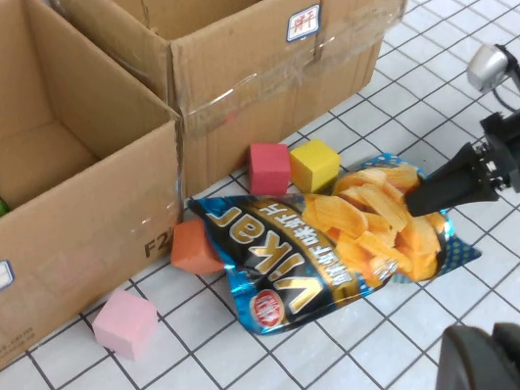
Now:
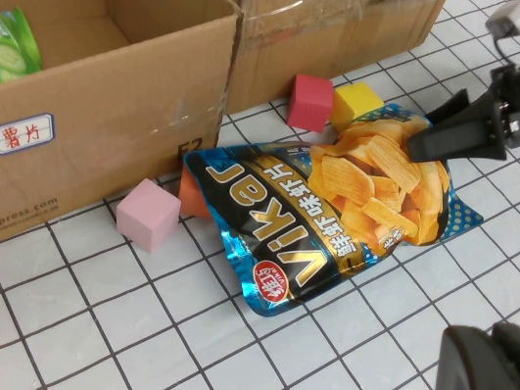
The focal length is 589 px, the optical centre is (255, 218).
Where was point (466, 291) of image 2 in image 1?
hidden
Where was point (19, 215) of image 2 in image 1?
out of view
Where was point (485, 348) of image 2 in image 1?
on the gripper
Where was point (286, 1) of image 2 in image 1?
[222, 89]
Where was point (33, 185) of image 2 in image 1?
[4, 324]
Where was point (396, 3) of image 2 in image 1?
[332, 60]
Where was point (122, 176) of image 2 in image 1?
[94, 288]
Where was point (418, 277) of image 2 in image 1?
[405, 330]
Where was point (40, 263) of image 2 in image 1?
out of view
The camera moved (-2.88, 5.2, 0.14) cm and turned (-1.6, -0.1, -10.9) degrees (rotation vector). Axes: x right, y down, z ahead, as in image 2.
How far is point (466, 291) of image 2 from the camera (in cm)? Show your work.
In image 1: hidden, so can't triangulate
Depth ~ 49.2 cm
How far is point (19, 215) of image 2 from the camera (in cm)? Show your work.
In image 1: out of view, so can't triangulate
Depth ~ 43.9 cm
